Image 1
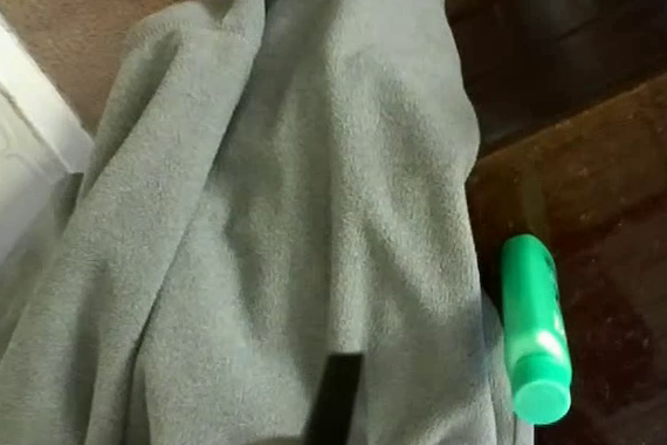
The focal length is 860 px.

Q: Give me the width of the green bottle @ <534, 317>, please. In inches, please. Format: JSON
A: {"answer_in": 1.0}
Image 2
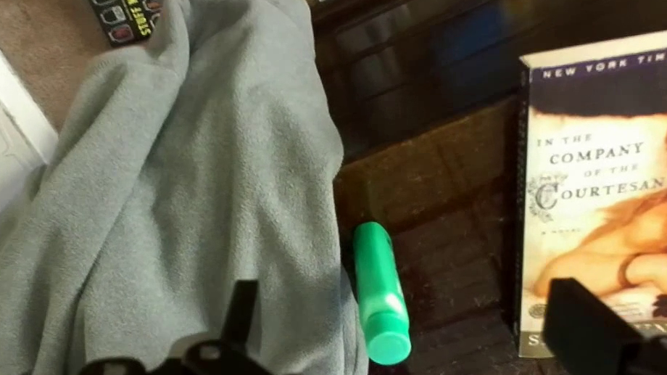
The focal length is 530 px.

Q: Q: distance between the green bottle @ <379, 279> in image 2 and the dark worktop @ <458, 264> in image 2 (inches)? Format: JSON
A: {"answer_in": 3.7}
